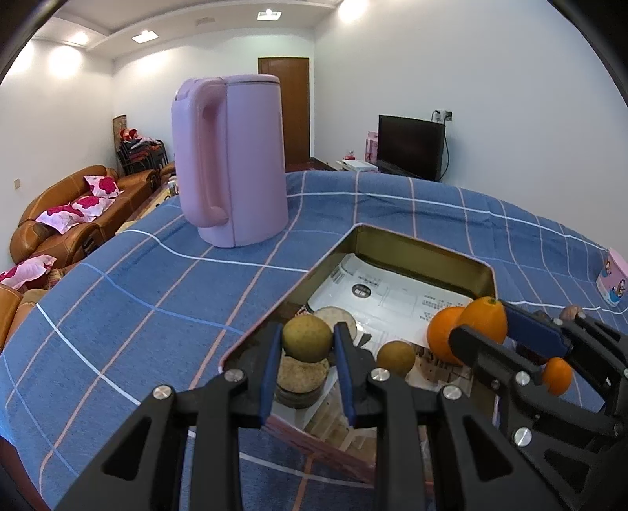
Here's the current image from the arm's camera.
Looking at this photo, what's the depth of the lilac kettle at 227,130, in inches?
Its depth is about 8.5 inches.
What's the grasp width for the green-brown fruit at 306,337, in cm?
Around 2.4 centimetres across.
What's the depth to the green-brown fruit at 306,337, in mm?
Somewhere near 107 millimetres.
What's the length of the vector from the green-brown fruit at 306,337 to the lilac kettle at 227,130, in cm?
Approximately 22.7 centimetres.
